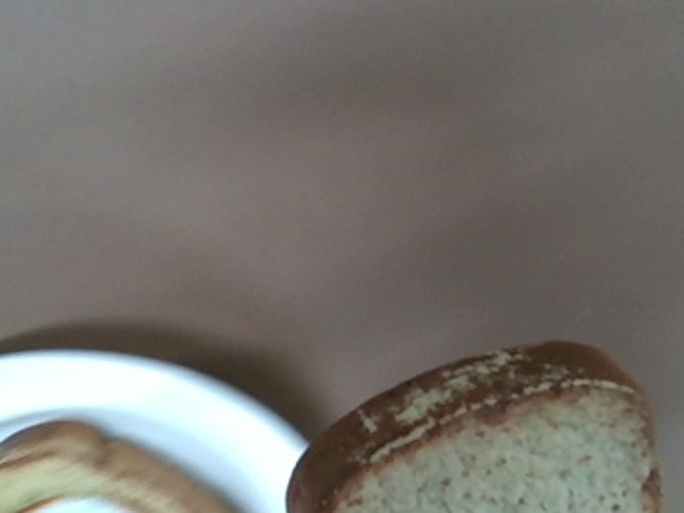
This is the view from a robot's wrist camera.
Input: Range to the brown desk at (x=379, y=87)? In inches, please. Roughly is fine. Leave out the unit.
Output: 11
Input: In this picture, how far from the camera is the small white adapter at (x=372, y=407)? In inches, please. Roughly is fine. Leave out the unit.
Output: not in frame
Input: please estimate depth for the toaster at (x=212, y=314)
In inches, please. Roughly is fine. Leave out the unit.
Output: not in view
